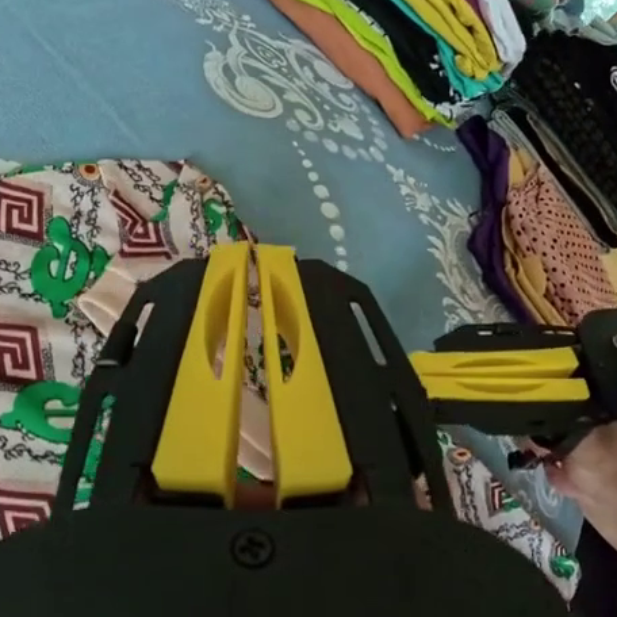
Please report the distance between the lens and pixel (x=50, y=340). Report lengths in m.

~0.163 metres

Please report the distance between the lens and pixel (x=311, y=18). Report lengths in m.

~0.403 metres

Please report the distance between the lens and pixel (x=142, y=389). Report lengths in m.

~0.074 metres

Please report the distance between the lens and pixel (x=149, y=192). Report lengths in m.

~0.223 metres

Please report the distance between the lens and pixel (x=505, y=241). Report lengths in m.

~0.459 metres

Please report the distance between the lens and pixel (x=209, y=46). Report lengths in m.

~0.312 metres

